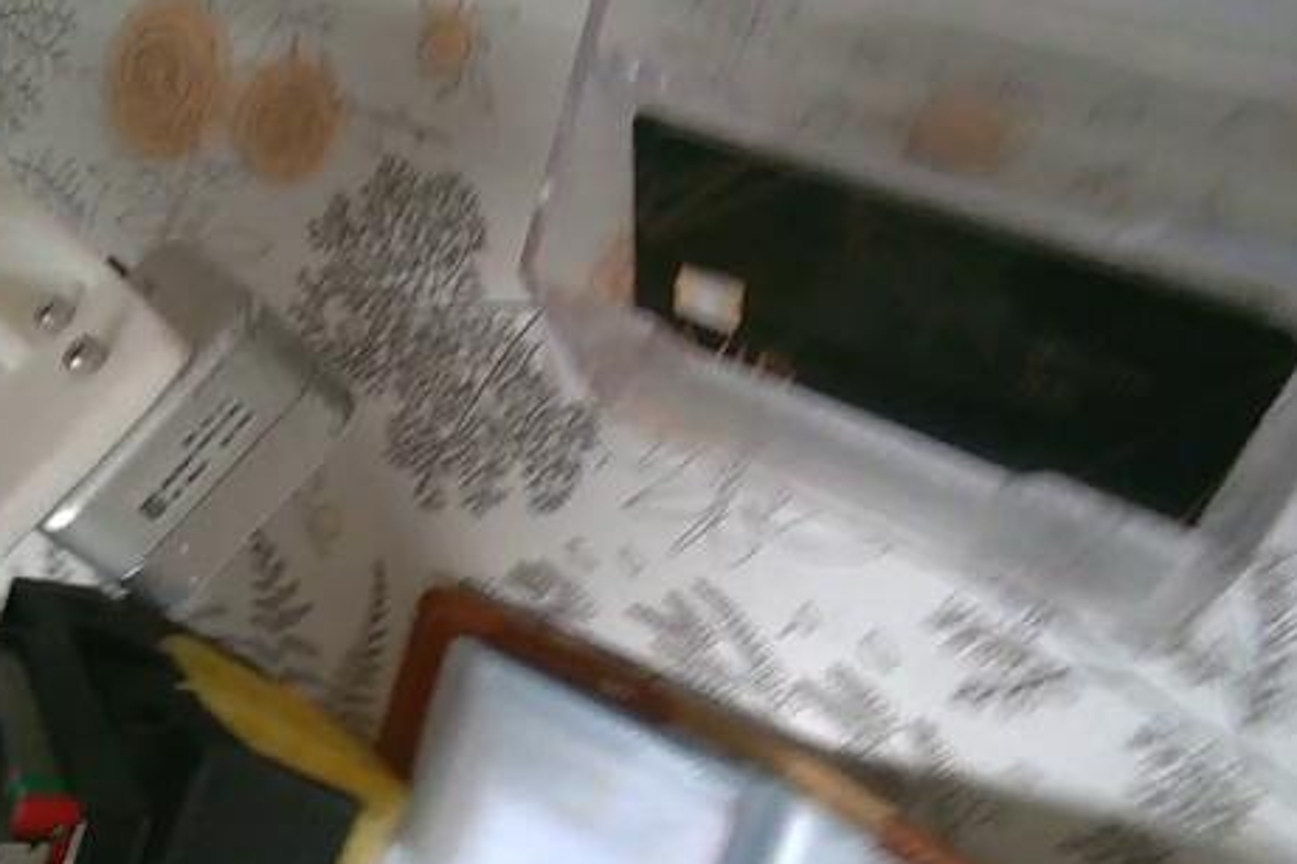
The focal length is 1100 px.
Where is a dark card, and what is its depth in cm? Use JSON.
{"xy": [1031, 356], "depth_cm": 14.0}
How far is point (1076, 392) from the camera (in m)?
0.139
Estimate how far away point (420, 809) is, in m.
0.224
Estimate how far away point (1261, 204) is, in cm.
15.8
